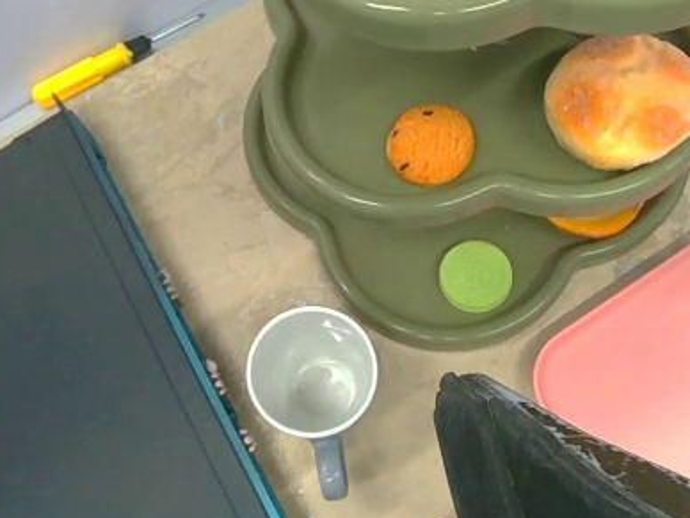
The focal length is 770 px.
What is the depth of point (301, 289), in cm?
50.3
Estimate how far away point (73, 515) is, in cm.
44.3
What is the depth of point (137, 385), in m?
0.459
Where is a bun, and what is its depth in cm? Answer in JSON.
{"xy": [623, 97], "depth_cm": 32.7}
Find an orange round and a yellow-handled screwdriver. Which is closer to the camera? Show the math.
Orange round: at (429, 141), depth ≈ 36.3 cm
Yellow-handled screwdriver: at (84, 73), depth ≈ 58.7 cm
Depths: 36.3 < 58.7
Closer to the camera: orange round
